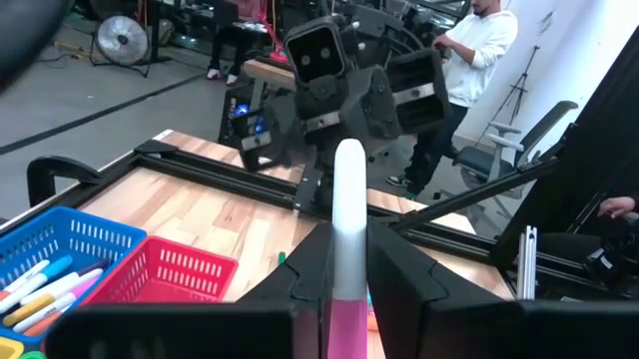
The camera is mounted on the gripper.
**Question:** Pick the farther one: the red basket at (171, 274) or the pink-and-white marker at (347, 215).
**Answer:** the red basket

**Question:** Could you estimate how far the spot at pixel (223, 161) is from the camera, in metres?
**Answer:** 0.692 metres

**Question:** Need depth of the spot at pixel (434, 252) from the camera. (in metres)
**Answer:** 0.621 metres

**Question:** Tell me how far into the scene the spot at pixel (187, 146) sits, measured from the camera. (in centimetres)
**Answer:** 70.6 centimetres

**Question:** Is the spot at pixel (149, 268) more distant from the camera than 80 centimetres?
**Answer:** nope

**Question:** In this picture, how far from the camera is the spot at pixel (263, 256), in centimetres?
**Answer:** 48.5 centimetres

